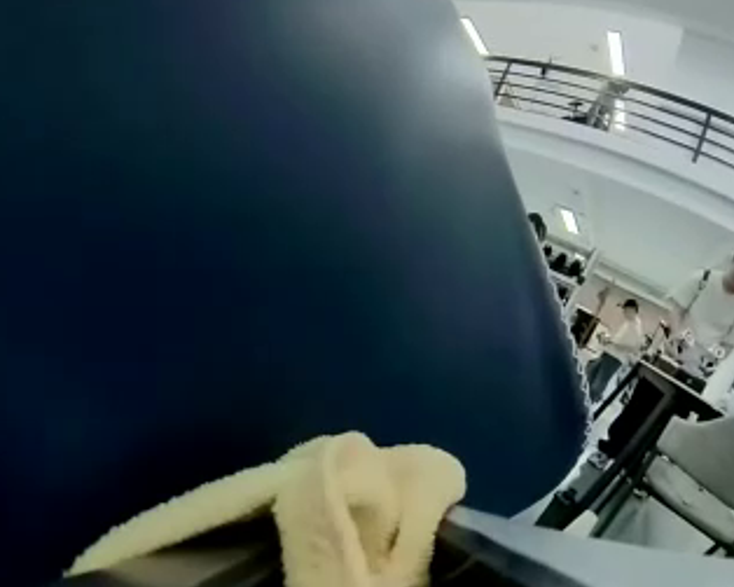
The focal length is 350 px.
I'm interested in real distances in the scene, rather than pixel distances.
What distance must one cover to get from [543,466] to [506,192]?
0.537ft

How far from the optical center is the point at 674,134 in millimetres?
3154

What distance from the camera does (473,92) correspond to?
15.4 centimetres

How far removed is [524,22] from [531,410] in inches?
313.35

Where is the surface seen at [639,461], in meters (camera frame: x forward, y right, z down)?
(0.917, 0.928, 0.552)

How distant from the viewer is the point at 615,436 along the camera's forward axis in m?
1.873

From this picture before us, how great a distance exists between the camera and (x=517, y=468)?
0.178m

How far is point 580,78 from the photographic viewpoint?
392.0 cm

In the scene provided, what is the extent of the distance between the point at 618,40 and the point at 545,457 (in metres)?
7.561

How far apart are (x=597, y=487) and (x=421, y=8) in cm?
140.5

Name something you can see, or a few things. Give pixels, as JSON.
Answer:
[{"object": "cloth", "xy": [358, 550]}]

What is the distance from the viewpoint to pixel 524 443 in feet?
0.585

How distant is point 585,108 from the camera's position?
3.856m

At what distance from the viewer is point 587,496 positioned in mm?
975

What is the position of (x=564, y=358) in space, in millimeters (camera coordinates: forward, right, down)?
(183, 114, 36)
